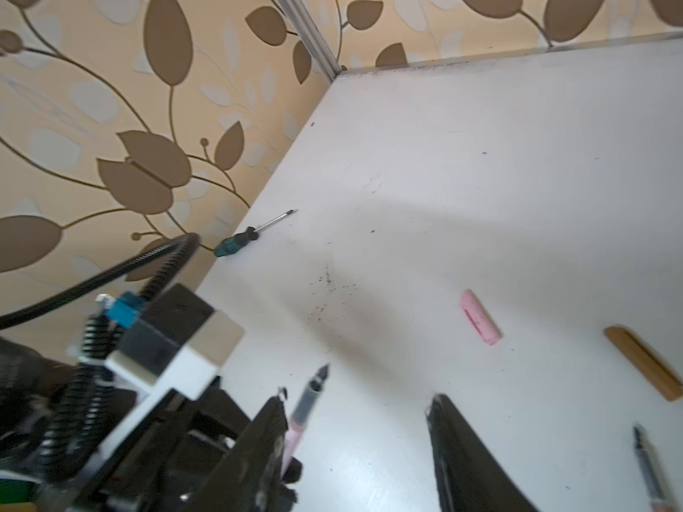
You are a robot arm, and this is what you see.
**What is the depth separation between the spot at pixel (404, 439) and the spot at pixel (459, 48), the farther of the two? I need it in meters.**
0.21

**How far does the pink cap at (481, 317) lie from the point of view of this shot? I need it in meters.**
0.30

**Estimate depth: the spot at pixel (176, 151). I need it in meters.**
0.62

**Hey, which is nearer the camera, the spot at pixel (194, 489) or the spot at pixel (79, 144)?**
spot at pixel (194, 489)

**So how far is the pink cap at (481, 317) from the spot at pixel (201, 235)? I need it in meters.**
0.64

